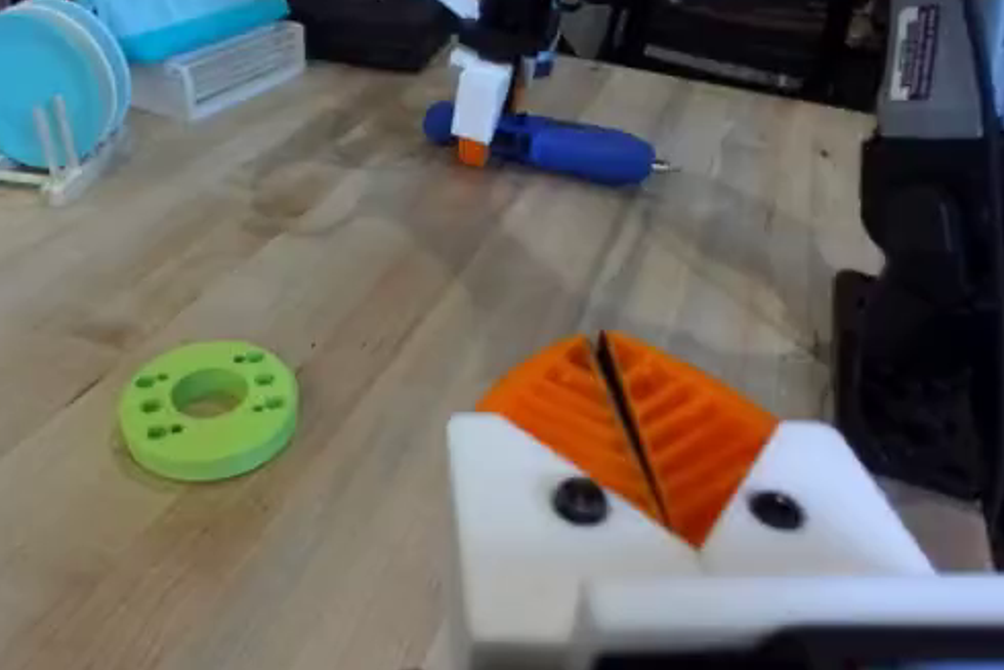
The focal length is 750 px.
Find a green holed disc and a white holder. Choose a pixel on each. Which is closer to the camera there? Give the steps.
Green holed disc: pixel (210, 398), depth ≈ 40.8 cm
White holder: pixel (72, 173), depth ≈ 58.8 cm
Compare the depths: 40.8 < 58.8
Closer to the camera: green holed disc
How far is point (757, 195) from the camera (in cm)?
66.3
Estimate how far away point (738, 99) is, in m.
0.86
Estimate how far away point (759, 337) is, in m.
0.49
